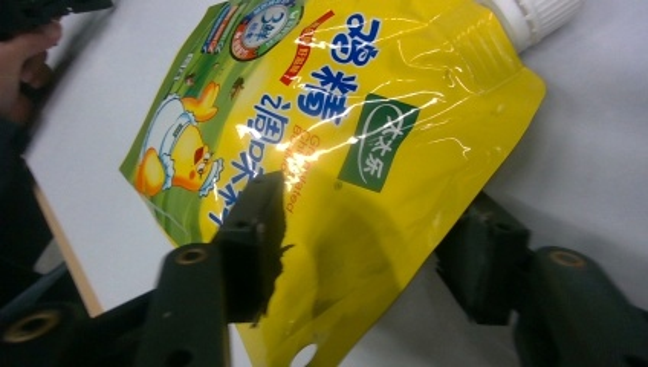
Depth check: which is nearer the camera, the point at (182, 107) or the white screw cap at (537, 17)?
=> The white screw cap at (537, 17)
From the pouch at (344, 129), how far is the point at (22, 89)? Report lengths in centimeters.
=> 41.5 cm
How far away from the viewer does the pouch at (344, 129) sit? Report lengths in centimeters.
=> 11.9 cm
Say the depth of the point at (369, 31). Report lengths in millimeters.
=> 130 mm
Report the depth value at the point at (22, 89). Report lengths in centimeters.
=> 35.5 cm
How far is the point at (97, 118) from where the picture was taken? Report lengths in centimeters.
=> 28.4 cm
